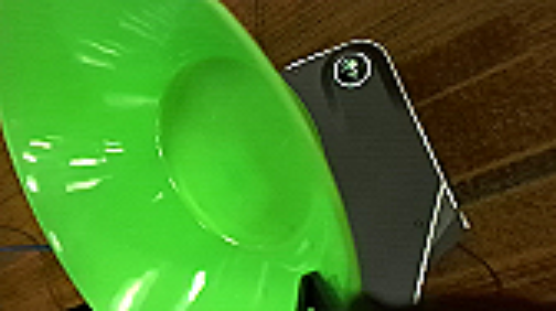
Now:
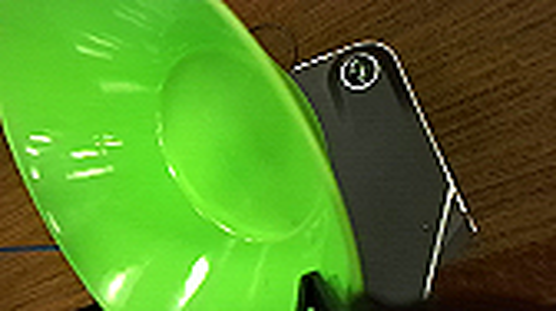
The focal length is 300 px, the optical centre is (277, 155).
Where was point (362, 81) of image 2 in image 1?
[355, 77]
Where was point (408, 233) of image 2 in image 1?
[400, 229]
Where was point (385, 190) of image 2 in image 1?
[377, 186]
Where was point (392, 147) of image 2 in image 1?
[384, 143]
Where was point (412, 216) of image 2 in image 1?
[403, 213]
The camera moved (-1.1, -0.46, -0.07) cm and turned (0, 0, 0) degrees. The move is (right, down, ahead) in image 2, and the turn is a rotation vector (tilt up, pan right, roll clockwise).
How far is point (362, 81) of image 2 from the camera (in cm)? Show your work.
Same point in image 1: (355, 77)
Lens distortion: small
Corrected for the turn = (355, 77) rotated by (0, 0, 0) degrees = (355, 77)
Disparity in x = 355 - 362 = -7 px, too small to triangulate
Depth ≈ 44.3 cm
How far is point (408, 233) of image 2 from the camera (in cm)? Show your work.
Same point in image 1: (400, 229)
Lens distortion: small
Corrected for the turn = (400, 229) rotated by (0, 0, 0) degrees = (400, 229)
Disparity in x = 400 - 408 = -8 px, too small to triangulate
Depth ≈ 37.5 cm
